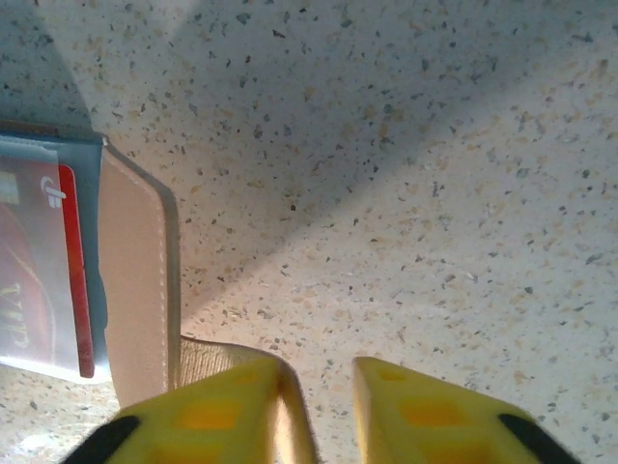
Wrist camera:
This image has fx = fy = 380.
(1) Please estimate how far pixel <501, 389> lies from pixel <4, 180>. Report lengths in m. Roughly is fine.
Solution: It's about 0.19 meters.
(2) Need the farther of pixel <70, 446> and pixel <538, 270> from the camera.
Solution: Probably pixel <70, 446>.
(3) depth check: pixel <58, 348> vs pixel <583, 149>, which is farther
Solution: Pixel <58, 348> sits farther back.
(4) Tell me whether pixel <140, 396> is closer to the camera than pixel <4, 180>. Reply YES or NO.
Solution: NO
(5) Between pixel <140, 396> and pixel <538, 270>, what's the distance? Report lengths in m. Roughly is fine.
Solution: My estimate is 0.17 meters.
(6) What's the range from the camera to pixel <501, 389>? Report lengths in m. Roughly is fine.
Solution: That's 0.14 meters.
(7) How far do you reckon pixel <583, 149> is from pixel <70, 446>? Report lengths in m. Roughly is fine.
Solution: It's about 0.25 meters.
